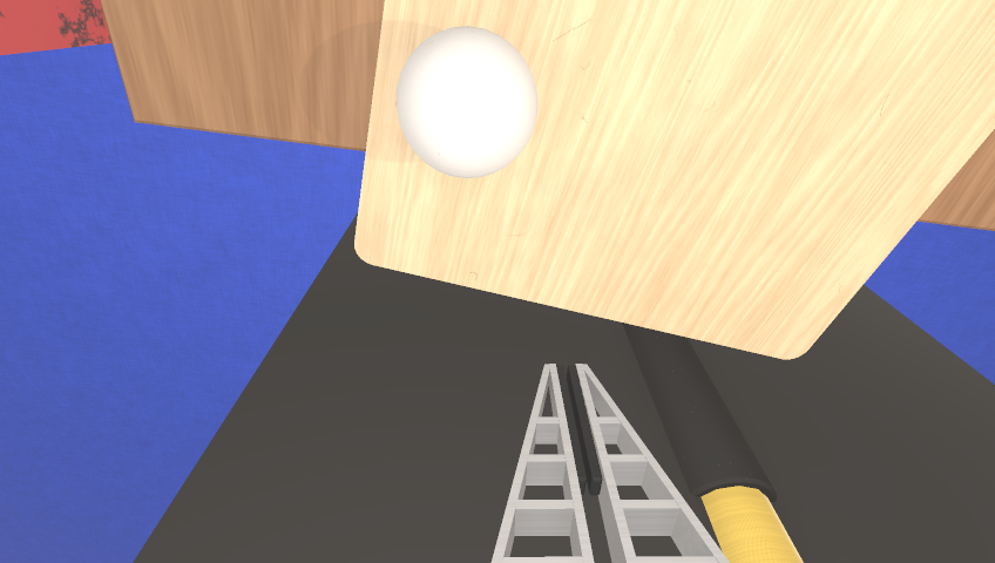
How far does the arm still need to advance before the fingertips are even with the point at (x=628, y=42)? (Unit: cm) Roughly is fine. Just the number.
16
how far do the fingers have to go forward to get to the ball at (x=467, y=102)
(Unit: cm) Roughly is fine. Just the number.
10
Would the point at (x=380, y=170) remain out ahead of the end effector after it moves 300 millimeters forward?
no
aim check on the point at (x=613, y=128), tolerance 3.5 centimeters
no
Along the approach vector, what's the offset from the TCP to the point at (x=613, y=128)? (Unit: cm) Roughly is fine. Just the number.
16
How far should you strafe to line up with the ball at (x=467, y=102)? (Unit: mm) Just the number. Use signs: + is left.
31
